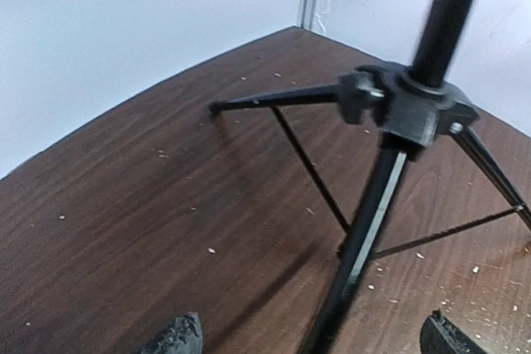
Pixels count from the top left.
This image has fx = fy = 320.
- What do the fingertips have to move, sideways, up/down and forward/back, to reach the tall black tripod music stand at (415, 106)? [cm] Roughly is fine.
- Right 5 cm, up 6 cm, forward 7 cm.
